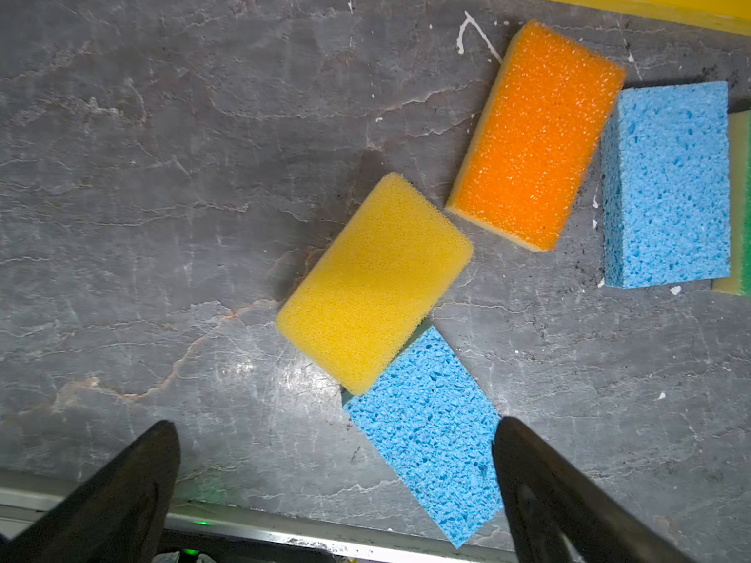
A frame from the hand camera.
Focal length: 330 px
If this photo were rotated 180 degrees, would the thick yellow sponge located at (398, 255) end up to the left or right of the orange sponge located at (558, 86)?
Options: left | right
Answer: right
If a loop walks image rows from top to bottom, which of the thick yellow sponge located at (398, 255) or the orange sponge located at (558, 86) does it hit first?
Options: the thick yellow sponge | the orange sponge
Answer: the orange sponge
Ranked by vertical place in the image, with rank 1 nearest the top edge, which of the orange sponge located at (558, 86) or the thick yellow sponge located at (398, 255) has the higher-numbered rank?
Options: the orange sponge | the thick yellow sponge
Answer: the thick yellow sponge
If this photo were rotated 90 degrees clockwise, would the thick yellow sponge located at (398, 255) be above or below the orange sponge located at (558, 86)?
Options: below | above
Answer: above
